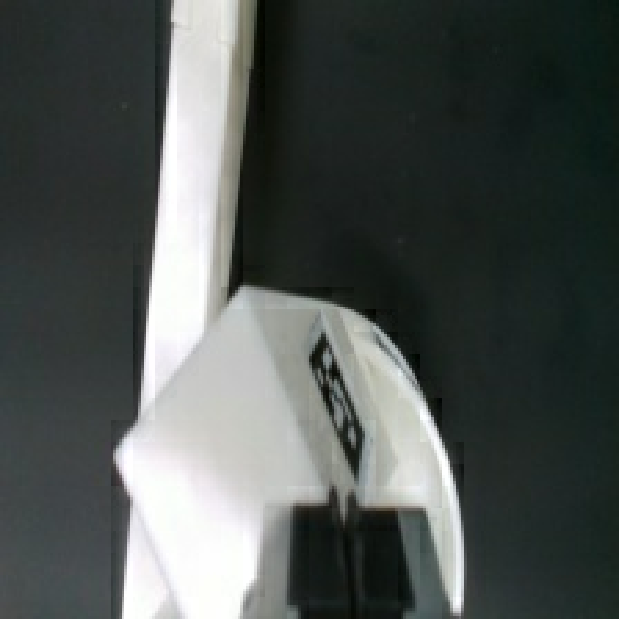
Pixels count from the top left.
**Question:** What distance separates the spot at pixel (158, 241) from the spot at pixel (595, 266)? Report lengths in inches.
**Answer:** roughly 6.6 in

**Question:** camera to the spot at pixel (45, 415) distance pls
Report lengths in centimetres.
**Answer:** roughly 19.4 cm

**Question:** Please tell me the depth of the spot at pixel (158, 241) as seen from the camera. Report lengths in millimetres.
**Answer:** roughly 152 mm

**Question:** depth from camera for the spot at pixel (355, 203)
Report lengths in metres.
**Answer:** roughly 0.178 m

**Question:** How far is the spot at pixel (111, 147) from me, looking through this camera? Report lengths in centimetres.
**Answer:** roughly 18.2 cm

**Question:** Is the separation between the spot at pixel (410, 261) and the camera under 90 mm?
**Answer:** no

